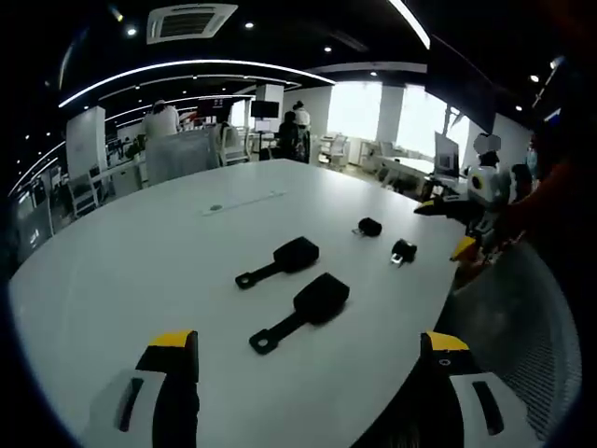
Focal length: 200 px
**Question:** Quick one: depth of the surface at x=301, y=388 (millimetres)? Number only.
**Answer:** 175

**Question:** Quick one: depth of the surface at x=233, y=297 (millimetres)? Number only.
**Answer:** 281

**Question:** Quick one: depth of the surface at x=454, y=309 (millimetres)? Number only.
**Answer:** 271

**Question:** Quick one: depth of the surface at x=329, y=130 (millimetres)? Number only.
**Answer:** 4945

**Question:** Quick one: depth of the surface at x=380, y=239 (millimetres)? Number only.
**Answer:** 457

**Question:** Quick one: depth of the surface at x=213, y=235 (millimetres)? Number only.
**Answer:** 417

